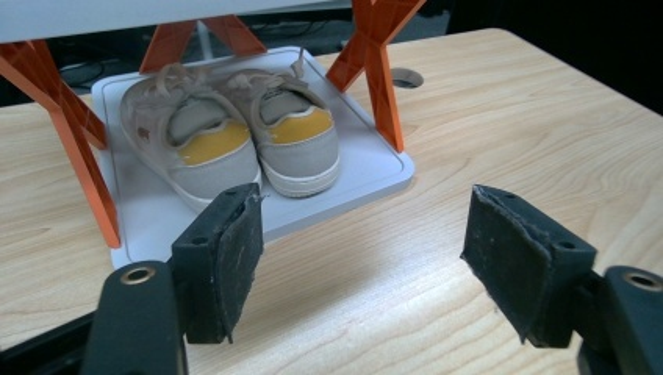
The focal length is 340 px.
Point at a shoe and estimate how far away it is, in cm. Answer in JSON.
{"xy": [293, 116], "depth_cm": 22.7}
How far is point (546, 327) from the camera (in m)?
0.071
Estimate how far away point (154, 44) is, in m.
0.362
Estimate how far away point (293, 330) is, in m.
0.209
